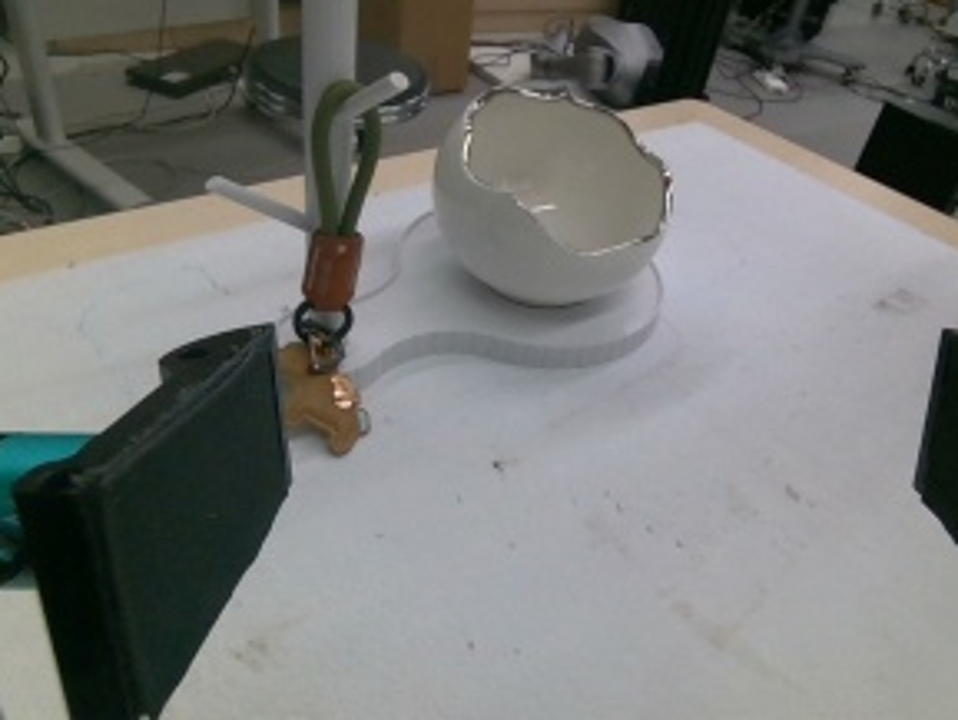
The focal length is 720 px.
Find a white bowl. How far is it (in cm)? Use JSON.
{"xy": [551, 190], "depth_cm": 45.0}
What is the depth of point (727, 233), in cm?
56.6
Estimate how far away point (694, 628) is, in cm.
28.6
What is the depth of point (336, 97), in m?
0.278
